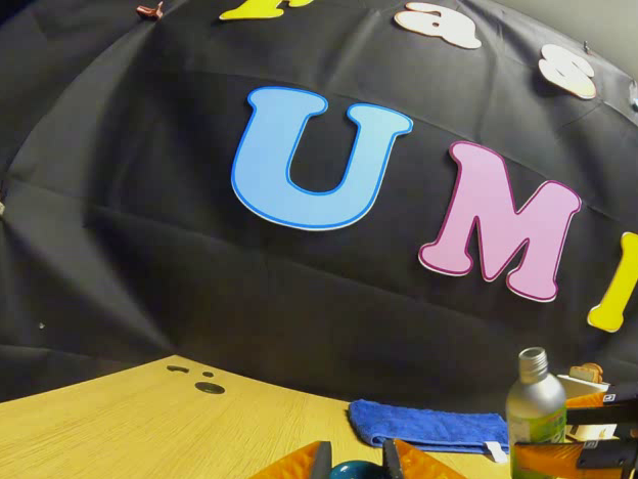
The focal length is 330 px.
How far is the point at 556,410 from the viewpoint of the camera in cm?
18.7

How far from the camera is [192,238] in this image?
0.625 metres

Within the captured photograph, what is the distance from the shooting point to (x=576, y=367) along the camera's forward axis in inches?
21.99

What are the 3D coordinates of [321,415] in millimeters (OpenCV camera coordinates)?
(-4, 346, 507)

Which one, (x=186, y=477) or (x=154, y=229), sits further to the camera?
(x=154, y=229)

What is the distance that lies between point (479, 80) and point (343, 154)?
0.459 metres

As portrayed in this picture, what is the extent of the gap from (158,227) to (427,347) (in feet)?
2.016

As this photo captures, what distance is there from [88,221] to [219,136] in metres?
0.350

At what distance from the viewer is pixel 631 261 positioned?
0.591 meters

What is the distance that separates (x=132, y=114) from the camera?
626 mm

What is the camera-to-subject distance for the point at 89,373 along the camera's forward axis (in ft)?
1.533

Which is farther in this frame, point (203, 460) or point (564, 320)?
point (564, 320)

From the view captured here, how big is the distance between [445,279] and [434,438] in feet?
1.153

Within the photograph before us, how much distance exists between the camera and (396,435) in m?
0.398

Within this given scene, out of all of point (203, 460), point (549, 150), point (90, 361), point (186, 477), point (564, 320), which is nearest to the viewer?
point (186, 477)

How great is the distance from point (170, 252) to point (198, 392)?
31.1 centimetres

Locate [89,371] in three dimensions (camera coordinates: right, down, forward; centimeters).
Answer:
(-46.0, 25.2, 47.6)

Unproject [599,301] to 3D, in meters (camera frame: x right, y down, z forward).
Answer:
(0.693, 0.141, 0.590)

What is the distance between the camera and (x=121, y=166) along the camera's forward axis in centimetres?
61.7

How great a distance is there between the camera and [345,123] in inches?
25.59

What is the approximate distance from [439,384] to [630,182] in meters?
0.875

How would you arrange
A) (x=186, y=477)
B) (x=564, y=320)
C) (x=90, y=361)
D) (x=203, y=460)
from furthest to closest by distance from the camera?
1. (x=564, y=320)
2. (x=90, y=361)
3. (x=203, y=460)
4. (x=186, y=477)
